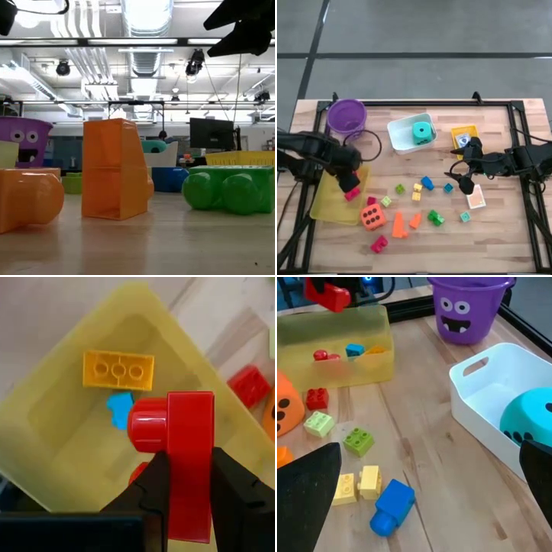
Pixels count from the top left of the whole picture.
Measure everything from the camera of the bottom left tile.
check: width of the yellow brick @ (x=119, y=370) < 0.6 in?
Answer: No.
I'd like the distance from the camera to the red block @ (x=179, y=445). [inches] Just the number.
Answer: 4.0
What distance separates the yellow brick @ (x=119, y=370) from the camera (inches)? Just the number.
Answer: 9.2
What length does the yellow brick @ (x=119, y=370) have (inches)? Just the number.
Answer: 2.6
